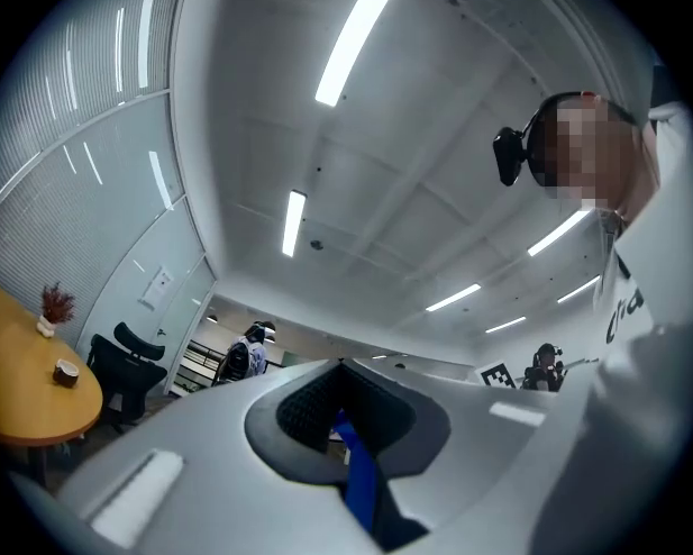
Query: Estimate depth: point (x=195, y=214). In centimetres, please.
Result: 167 cm.
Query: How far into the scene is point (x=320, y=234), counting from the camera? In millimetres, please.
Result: 3344 mm.
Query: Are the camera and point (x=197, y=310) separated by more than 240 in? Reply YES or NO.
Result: NO.
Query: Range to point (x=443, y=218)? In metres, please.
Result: 2.63 m.
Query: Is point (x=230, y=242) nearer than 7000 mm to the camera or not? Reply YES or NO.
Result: YES.
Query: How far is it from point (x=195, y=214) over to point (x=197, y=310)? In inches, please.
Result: 72 in.
